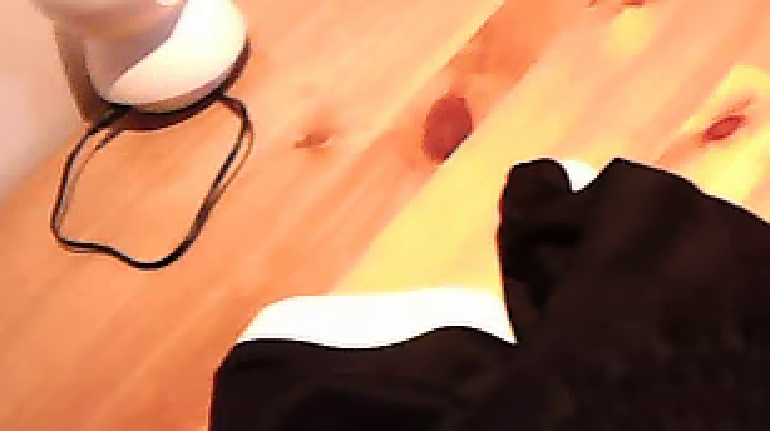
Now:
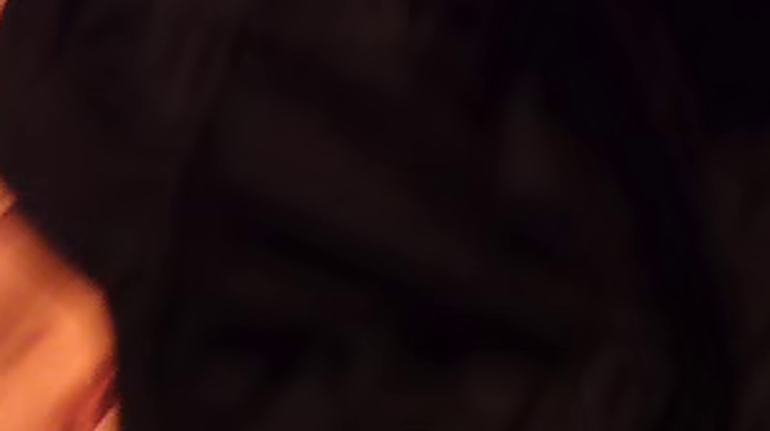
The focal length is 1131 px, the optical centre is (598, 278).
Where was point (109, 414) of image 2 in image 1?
out of view
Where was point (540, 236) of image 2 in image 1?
out of view
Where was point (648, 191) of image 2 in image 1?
out of view
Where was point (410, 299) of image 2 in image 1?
out of view
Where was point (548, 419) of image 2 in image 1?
out of view
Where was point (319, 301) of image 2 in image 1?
out of view
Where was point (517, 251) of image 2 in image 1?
out of view
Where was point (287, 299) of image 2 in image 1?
out of view
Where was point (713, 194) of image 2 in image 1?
out of view
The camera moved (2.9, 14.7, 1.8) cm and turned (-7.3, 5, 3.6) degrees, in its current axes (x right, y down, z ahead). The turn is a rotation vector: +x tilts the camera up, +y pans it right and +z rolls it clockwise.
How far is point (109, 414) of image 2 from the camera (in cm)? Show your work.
Match in image 1: out of view, so can't triangulate
Depth by eye ≈ 35.1 cm
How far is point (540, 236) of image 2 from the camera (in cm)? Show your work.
Match in image 1: out of view, so can't triangulate
Depth by eye ≈ 31.4 cm
